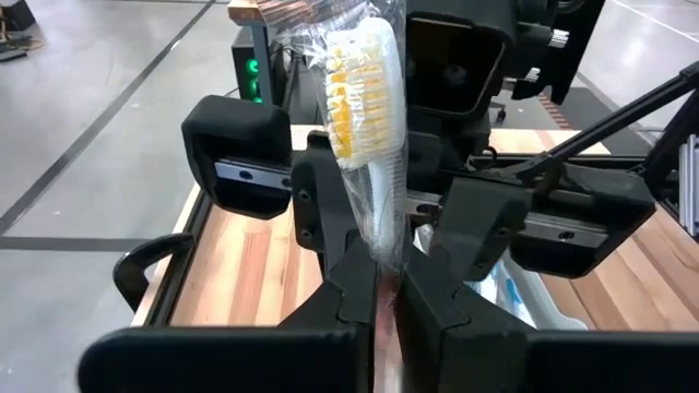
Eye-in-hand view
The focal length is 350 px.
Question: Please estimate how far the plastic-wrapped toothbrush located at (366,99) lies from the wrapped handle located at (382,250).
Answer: Approx. 1.5 inches.

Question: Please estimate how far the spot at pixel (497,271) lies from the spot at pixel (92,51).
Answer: Approx. 155.1 inches.

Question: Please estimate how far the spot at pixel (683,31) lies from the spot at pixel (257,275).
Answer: Approx. 171.6 inches.

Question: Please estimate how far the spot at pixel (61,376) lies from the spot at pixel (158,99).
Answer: Approx. 77.0 inches.

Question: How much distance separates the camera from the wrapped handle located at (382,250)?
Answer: Approx. 3.6 inches.

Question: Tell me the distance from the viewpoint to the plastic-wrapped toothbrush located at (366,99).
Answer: Approx. 3.4 inches.

